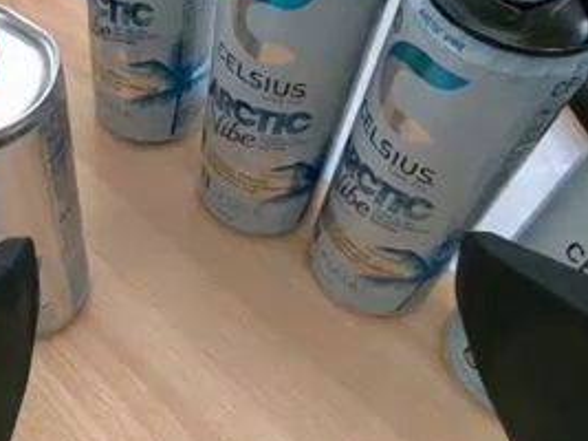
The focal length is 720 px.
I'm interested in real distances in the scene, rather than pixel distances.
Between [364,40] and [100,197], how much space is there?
15.0 centimetres

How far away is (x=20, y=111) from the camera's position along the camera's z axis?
0.588 feet

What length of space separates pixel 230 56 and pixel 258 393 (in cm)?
13.3

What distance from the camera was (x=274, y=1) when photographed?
217mm

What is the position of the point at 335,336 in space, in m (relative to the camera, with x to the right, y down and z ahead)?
(0.016, 0.048, 0.311)

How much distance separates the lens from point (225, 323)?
30.4 cm

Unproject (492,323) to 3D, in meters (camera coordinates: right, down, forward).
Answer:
(0.026, 0.013, 0.103)

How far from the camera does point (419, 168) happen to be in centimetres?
23.2

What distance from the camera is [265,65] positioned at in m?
0.24

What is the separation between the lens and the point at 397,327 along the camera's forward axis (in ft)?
1.04

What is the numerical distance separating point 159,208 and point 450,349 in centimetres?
13.8

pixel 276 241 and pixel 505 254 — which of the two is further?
pixel 276 241

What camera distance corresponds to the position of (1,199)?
19.7 centimetres

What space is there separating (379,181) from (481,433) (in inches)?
4.57

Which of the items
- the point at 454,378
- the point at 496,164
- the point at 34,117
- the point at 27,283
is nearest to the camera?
the point at 27,283

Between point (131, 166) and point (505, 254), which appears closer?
point (505, 254)

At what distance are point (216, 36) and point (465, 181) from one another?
0.10 metres

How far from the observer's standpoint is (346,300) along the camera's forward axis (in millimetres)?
311

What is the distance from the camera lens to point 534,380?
96mm

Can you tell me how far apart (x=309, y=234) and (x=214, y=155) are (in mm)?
66

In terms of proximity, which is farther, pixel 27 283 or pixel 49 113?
pixel 49 113

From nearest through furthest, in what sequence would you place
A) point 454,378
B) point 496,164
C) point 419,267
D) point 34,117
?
point 34,117 → point 496,164 → point 419,267 → point 454,378

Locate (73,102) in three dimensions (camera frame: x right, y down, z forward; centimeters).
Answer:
(-11.3, -6.0, 35.2)
